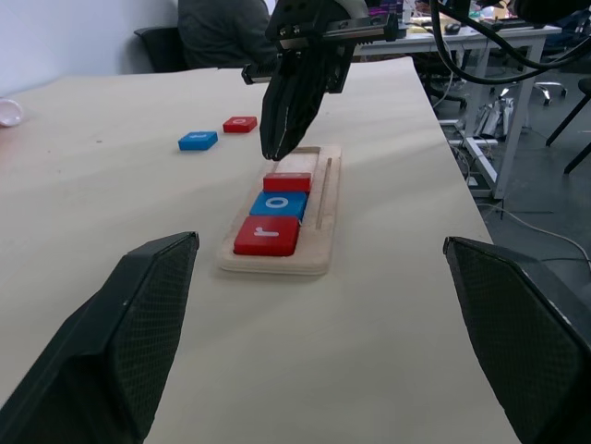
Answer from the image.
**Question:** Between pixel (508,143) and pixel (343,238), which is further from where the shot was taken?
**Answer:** Pixel (508,143), I'd say.

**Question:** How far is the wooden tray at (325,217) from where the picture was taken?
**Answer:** The wooden tray at (325,217) sits about 21.9 centimeters away.

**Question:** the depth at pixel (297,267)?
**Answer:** Estimated at 18.8 centimeters.

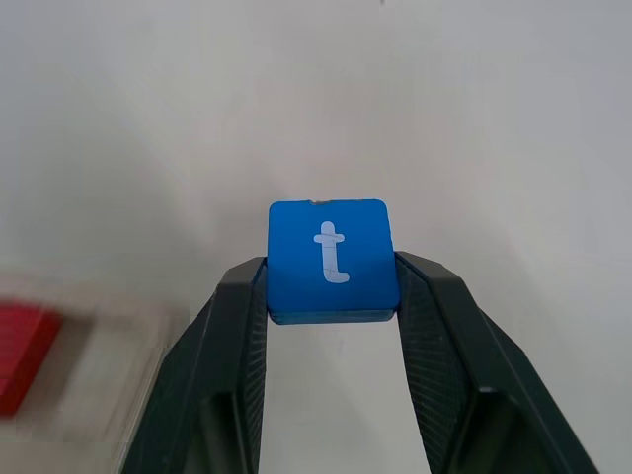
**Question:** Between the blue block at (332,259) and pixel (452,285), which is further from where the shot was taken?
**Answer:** The blue block at (332,259), I'd say.

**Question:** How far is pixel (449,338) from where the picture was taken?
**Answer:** Pixel (449,338) sits about 6.4 centimeters away.

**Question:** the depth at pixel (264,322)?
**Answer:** Estimated at 8.3 centimeters.

